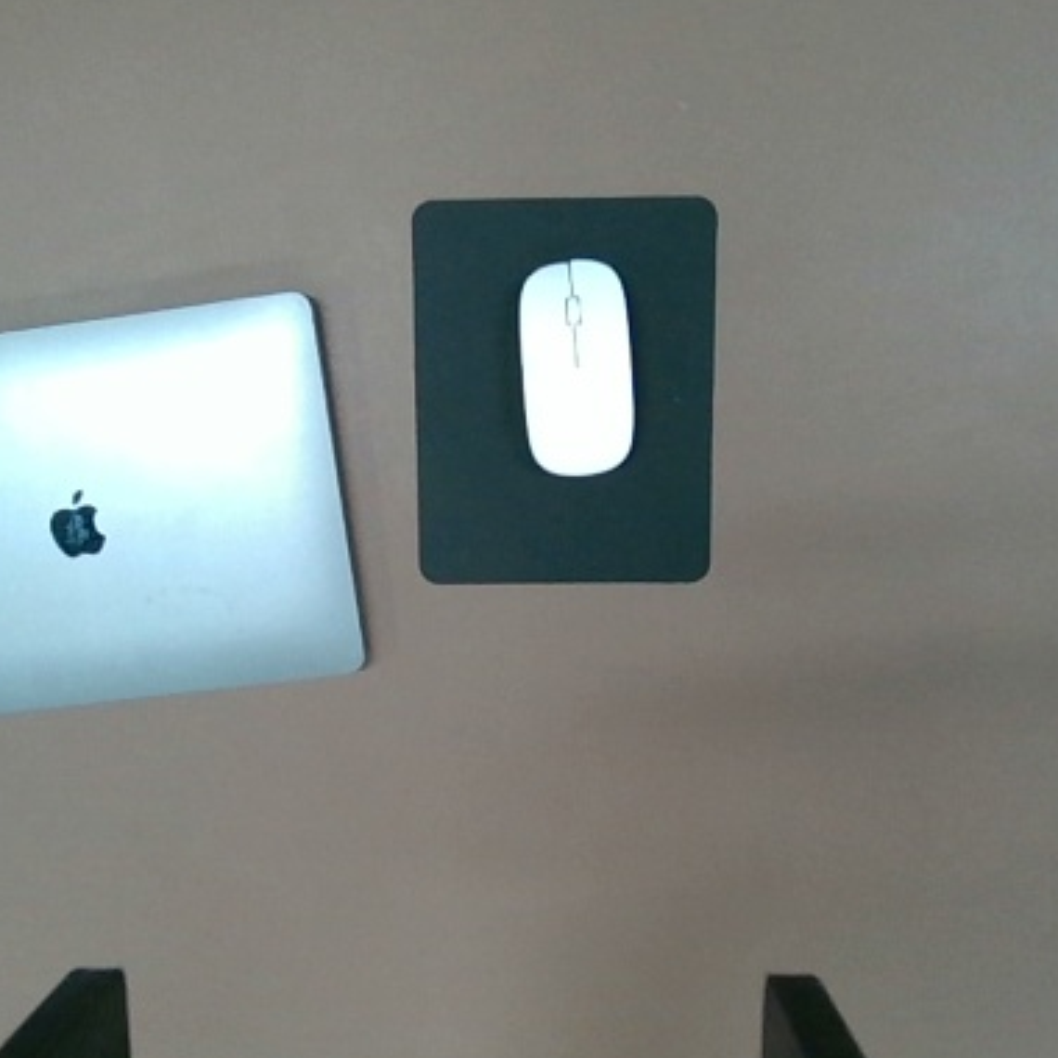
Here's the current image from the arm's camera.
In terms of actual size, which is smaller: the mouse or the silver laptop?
The mouse.

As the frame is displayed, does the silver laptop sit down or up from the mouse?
Down.

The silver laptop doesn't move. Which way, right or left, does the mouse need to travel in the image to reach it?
Left.

